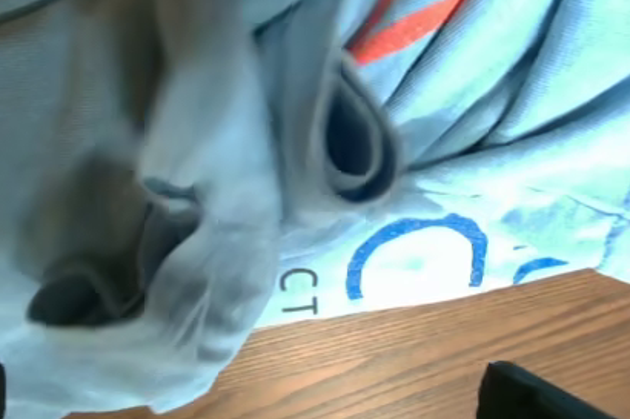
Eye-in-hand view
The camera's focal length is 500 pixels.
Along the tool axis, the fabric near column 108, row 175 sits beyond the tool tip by 0.060 m.
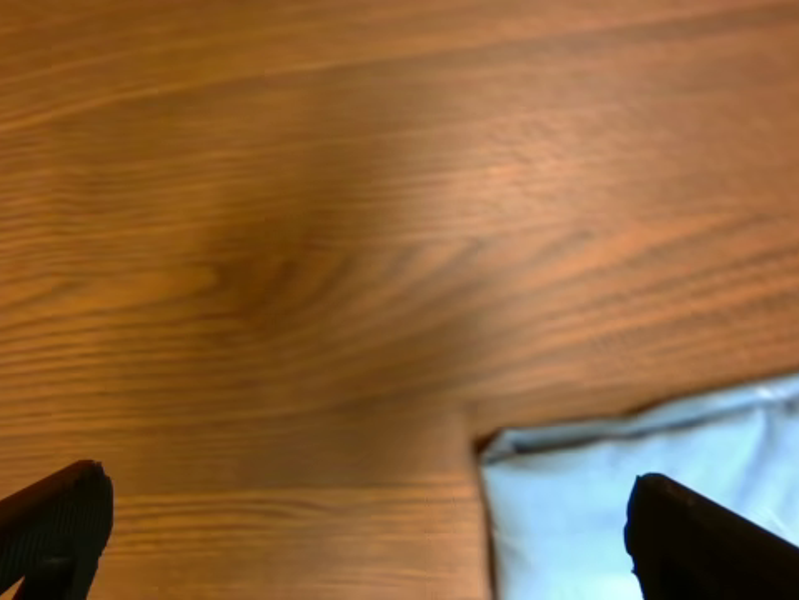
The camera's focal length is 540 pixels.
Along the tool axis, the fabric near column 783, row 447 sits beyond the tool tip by 0.126 m.
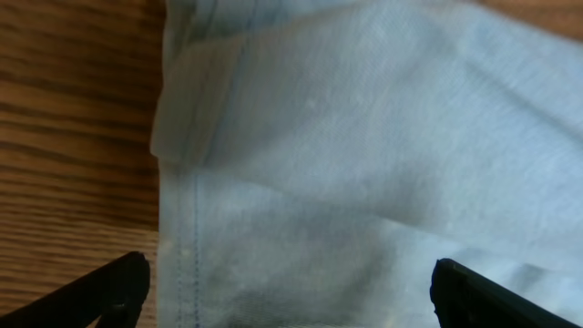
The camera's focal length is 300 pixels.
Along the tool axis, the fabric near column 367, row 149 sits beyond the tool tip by 0.033 m.
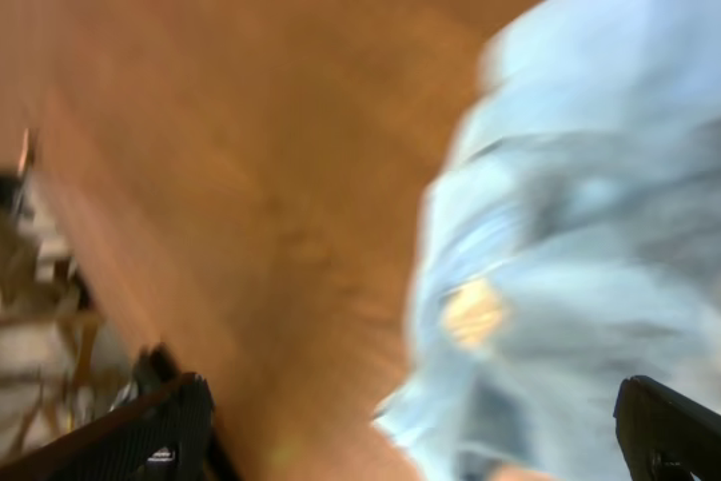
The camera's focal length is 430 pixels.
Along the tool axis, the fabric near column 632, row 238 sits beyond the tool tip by 0.103 m.
